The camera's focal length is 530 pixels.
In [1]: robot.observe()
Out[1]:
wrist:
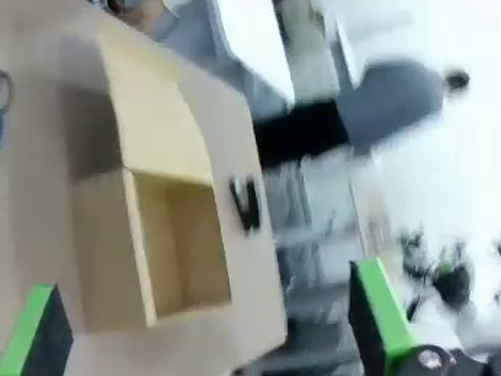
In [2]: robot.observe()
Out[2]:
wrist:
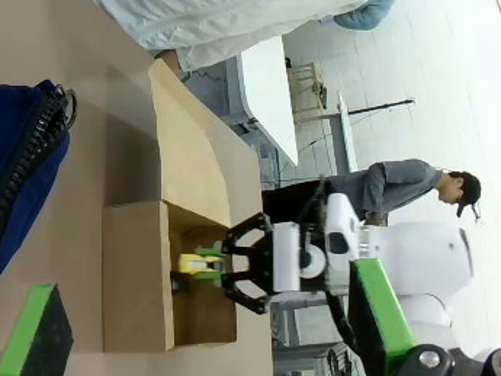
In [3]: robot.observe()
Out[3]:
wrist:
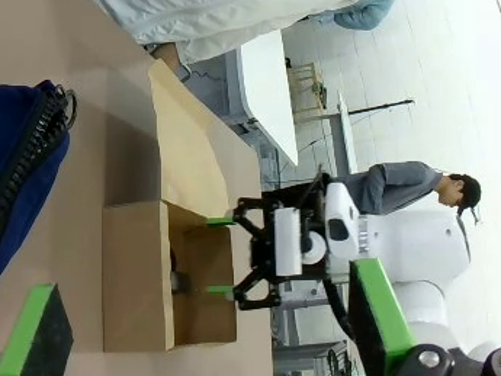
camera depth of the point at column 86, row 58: 0.64 m
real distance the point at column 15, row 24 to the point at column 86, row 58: 0.14 m
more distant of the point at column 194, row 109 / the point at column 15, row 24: The point at column 194, row 109
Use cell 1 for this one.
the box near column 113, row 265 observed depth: 0.58 m
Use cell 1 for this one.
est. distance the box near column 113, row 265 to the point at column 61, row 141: 0.17 m
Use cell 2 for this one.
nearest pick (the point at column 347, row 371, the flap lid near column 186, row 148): The flap lid near column 186, row 148
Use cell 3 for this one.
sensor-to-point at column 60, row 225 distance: 0.55 m
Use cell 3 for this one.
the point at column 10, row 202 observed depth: 0.36 m
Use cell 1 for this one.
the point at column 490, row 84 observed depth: 4.06 m
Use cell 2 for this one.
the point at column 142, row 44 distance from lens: 0.85 m
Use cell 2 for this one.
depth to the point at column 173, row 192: 0.65 m
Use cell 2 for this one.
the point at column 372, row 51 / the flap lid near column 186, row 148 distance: 4.40 m
